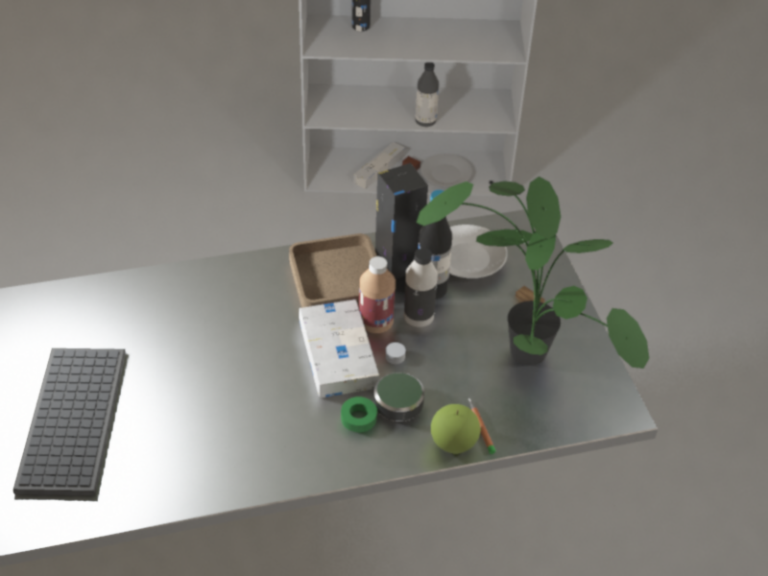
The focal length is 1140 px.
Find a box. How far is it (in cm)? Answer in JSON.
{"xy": [338, 348], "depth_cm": 199.1}
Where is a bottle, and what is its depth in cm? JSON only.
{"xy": [420, 289], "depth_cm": 201.2}
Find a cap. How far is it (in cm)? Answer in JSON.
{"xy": [396, 353], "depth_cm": 200.9}
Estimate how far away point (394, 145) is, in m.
3.63
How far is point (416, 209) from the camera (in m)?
2.06
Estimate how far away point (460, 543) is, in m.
2.67
